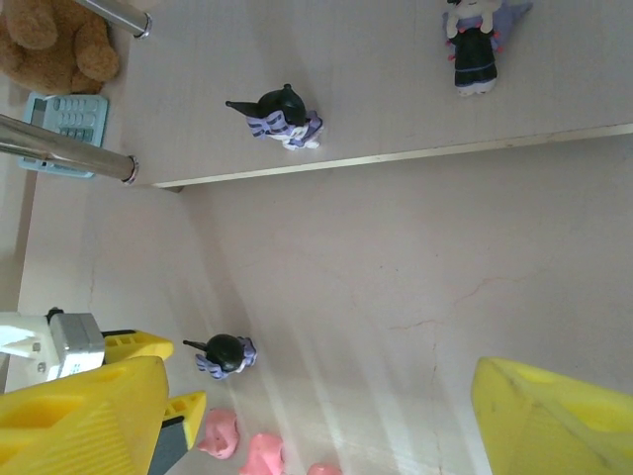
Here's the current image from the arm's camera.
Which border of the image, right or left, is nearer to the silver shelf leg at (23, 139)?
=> left
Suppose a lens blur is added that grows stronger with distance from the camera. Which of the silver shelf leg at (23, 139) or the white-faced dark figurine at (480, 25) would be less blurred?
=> the white-faced dark figurine
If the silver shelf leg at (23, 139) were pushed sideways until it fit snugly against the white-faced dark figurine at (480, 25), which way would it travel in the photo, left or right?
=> right
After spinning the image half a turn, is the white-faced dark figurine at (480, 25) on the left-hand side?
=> yes
